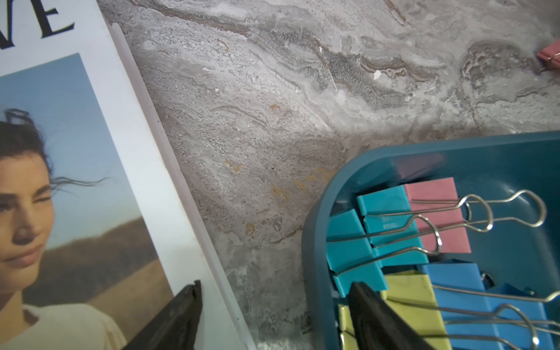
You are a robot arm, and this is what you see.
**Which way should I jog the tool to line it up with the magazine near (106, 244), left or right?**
Left for the magazine near (106, 244).

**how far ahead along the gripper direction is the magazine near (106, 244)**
Roughly 0.7 centimeters ahead of the tips.

